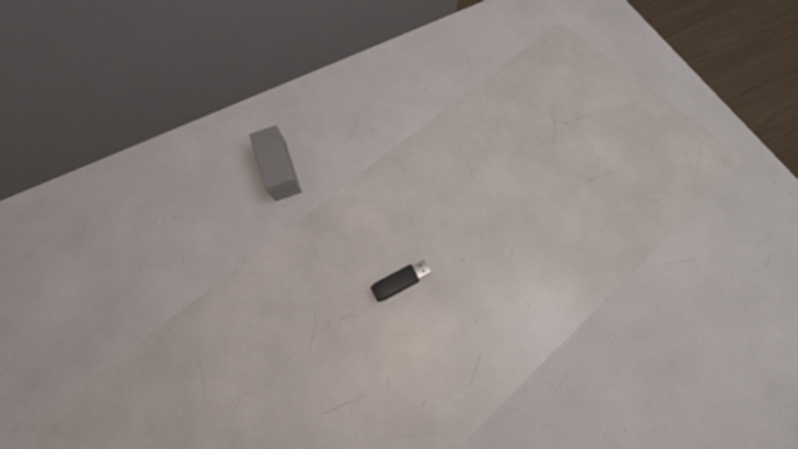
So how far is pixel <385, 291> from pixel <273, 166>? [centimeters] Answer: 14.6
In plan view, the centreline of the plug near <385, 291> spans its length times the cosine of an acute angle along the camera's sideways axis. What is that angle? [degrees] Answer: 28
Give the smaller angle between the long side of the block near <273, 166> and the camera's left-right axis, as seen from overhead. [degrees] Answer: 69
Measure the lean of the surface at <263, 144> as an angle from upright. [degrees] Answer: 90
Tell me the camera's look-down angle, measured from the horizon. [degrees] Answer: 70
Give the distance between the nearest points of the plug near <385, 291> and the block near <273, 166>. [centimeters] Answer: 11.2
